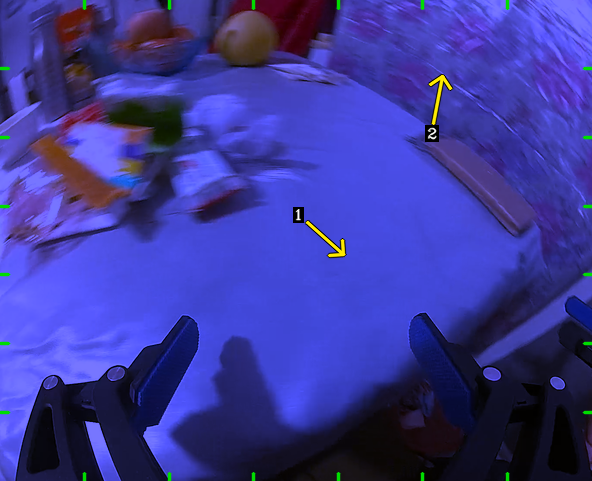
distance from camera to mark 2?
From where the picture was taken, mark 2 is about 41.8 centimetres away.
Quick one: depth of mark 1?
In camera coordinates, mark 1 has a depth of 18.2 centimetres.
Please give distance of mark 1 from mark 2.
Taking depth into account, mark 1 and mark 2 are 50.3 centimetres apart.
